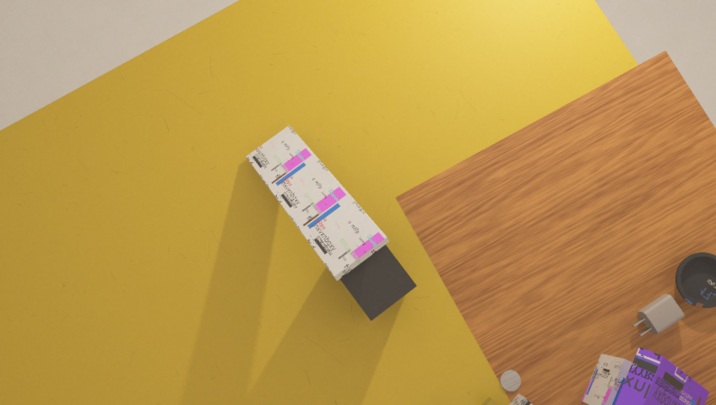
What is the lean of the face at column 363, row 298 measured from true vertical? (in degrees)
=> 90°
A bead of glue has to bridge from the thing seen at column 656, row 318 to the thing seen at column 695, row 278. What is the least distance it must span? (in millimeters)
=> 13 mm
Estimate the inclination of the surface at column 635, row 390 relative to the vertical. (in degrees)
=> 45°
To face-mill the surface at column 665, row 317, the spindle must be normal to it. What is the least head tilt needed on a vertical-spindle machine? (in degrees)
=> 0°
